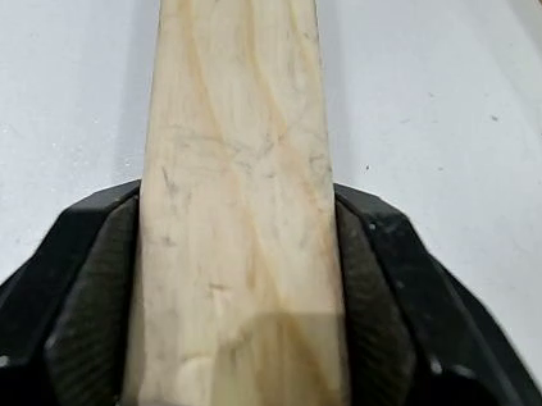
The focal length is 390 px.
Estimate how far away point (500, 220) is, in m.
0.106
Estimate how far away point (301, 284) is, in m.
0.072
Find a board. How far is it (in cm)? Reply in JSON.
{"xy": [238, 336], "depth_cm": 6.8}
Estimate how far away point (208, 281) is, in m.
0.072
